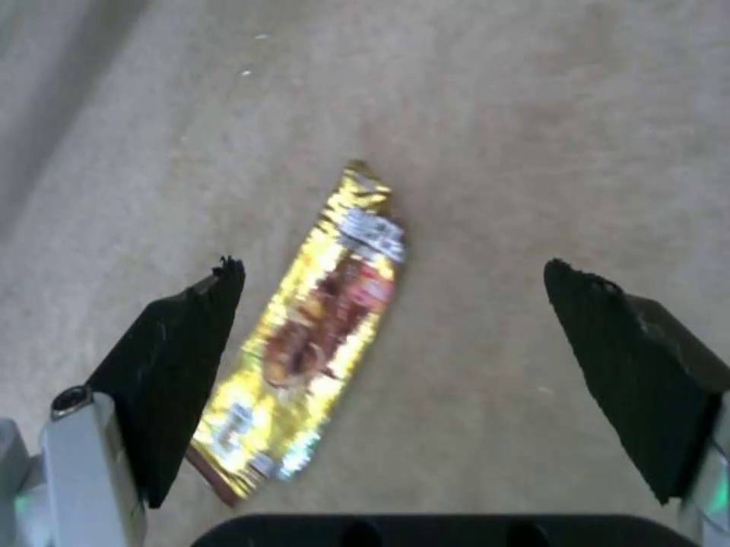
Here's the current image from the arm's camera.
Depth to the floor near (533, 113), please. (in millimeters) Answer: I'd say 253 millimeters.
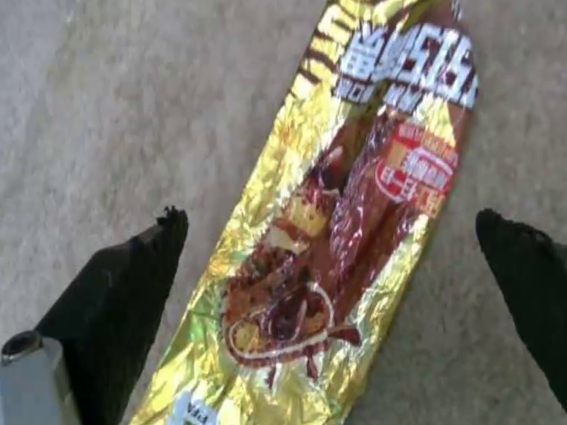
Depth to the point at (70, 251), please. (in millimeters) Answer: I'd say 206 millimeters.
